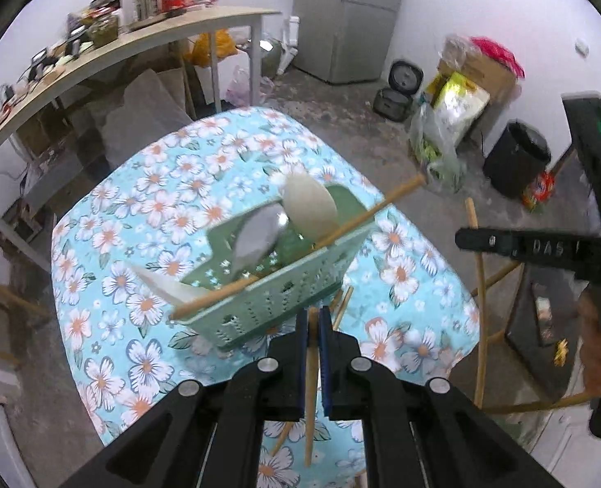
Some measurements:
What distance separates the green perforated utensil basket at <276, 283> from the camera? 194 millimeters.
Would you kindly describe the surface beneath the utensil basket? It is a surface covered with a light blue, flower-patterned cloth.
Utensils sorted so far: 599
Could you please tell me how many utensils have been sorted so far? 599 utensils
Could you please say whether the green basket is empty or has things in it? The green basket has several utensils in it.
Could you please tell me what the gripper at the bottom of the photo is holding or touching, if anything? A thin wooden stick, like a chopstick
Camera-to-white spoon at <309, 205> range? 181 millimeters.
